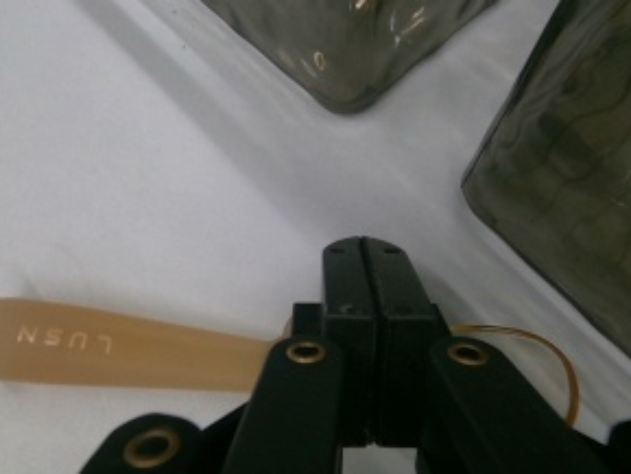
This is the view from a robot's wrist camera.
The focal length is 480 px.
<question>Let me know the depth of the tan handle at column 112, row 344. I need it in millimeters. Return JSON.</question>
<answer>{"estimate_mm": 98}</answer>
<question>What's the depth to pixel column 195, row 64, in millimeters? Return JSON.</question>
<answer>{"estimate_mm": 141}</answer>
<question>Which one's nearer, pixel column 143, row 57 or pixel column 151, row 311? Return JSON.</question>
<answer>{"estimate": "pixel column 151, row 311"}</answer>
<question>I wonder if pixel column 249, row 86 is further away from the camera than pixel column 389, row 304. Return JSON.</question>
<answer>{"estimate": true}</answer>
